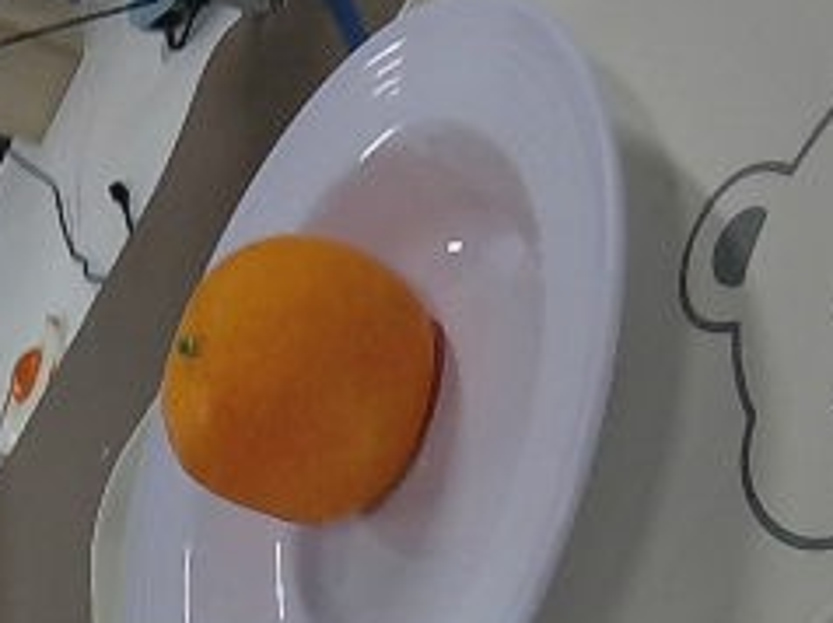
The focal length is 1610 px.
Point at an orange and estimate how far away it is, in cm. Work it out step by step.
Position in the image: (302, 362)
Opposite edges: (257, 510), (346, 245)
Span in pixels = sqrt((346 - 257)^2 + (510 - 245)^2) = 280 px
Physical span ≈ 7.0 cm
Distance = focal length * physical span / span in pixels = 1610 * 7.0 / 280 = 40.2 cm
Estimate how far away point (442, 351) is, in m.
0.410
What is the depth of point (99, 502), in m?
0.621
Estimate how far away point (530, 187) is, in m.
0.360
